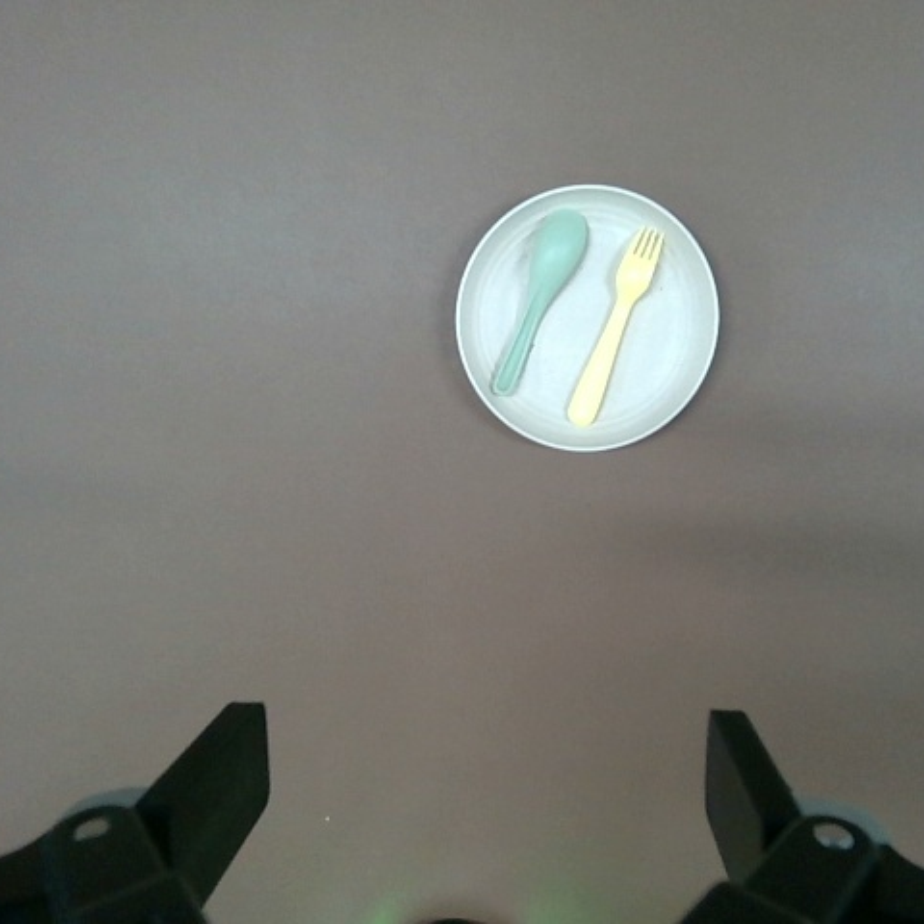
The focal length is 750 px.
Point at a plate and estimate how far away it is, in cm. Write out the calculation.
Position in the image: (668, 347)
Endpoints: (587, 185), (587, 451)
Apparent size = 451 - 185 = 266 px
Real size ≈ 20.1 cm
Distance = focal length * real size / apparent size = 750 * 20.1 / 266 = 56.7 cm
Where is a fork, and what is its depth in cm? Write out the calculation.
Position in the image: (638, 264)
Endpoints: (574, 424), (652, 230)
Apparent size = sqrt((652 - 574)^2 + (424 - 230)^2) = 209 px
Real size ≈ 16.0 cm
Distance = focal length * real size / apparent size = 750 * 16.0 / 209 = 57.4 cm
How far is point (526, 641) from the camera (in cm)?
64.4
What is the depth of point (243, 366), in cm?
60.5
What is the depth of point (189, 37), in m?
0.557
